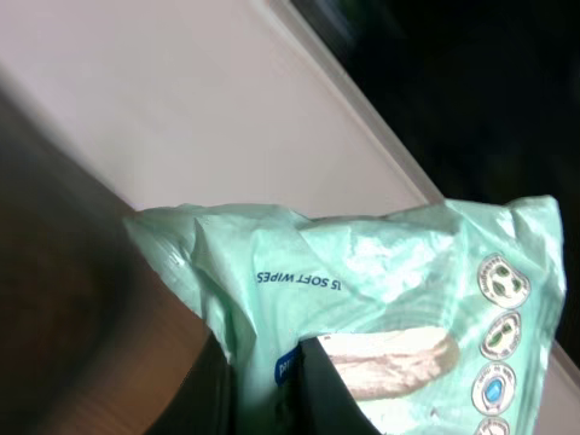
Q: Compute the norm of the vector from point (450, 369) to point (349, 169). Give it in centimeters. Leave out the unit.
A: 44
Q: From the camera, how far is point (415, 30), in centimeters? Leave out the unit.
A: 46
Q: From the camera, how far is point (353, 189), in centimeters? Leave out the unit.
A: 55
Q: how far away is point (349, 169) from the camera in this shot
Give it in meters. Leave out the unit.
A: 0.54
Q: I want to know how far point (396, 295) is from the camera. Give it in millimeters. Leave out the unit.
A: 106
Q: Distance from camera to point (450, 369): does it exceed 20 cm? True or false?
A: false
